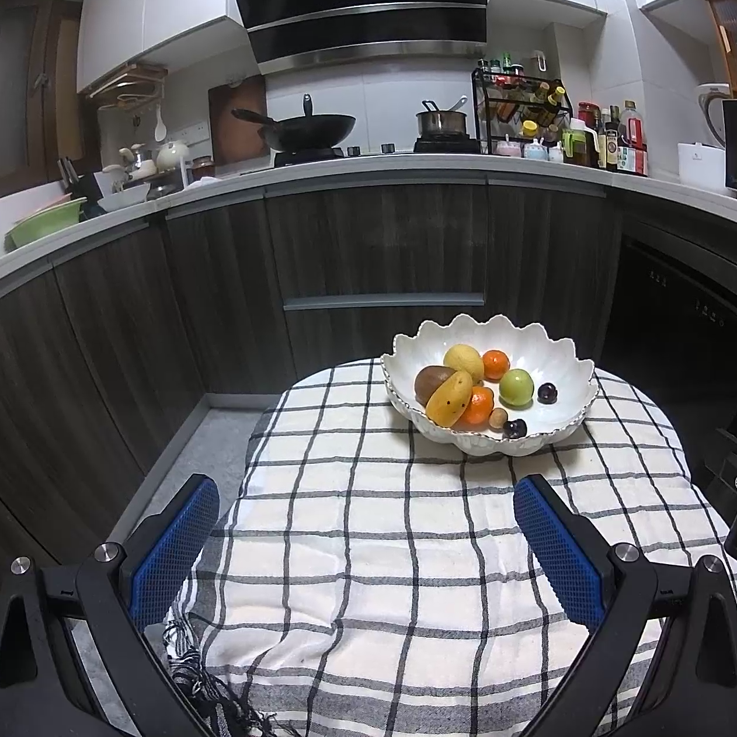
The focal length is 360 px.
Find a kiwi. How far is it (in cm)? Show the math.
Position in the image: (427, 381)
Opposite edges: (415, 395), (442, 366)
Size in the image = sqrt((442 - 415)**2 + (395 - 366)**2) = 40 px
True size ~ 5.1 cm
Distance from the camera = focal length * true size / size in the image = 360 * 5.1 / 40 = 45.9 cm
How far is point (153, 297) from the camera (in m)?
0.95
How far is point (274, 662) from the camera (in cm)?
20.8
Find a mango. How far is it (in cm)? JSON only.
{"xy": [449, 399], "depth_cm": 39.4}
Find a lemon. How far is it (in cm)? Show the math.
Position in the image: (464, 361)
Opposite edges: (448, 349), (484, 372)
Size in the image = sqrt((484 - 448)**2 + (372 - 349)**2) = 43 px
True size ~ 5.8 cm
Distance from the camera = focal length * true size / size in the image = 360 * 5.8 / 43 = 48.6 cm
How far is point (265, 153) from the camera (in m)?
1.27
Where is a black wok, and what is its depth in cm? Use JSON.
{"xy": [312, 127], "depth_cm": 90.4}
